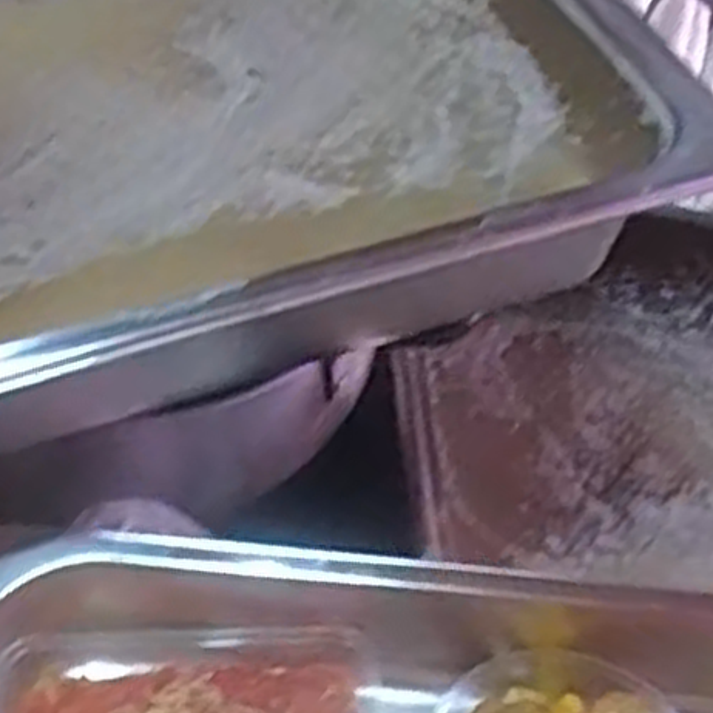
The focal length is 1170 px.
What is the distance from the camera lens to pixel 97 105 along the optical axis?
58.9 cm

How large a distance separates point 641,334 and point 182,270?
0.384 m

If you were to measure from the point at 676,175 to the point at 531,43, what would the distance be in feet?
0.409

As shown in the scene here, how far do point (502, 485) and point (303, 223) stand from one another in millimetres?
240

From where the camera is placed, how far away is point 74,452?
639mm

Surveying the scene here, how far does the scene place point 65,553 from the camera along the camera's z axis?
1.669 ft

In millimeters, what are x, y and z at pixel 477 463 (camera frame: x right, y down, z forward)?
(72, 66, 723)

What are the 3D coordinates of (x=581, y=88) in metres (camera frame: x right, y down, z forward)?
(0.107, -0.128, 0.620)

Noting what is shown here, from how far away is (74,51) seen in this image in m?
0.615

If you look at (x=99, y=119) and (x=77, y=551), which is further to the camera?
(x=99, y=119)

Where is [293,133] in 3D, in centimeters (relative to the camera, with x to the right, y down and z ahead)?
(-3.2, -10.7, 59.3)

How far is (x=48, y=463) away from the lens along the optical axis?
0.640 meters

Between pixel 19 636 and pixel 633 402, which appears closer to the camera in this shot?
pixel 19 636

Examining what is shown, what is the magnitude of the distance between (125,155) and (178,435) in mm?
158

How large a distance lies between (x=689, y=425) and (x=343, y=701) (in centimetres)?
34.5

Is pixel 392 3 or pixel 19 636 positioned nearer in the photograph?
pixel 19 636

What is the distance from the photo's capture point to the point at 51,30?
2.048 feet

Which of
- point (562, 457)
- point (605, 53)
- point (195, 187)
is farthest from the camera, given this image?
point (562, 457)

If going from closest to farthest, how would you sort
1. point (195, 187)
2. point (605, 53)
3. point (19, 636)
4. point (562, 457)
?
1. point (19, 636)
2. point (195, 187)
3. point (605, 53)
4. point (562, 457)

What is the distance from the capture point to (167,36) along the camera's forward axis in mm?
633

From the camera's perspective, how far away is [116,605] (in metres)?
0.528

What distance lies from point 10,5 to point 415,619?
38.3 cm

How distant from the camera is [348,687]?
0.523 meters
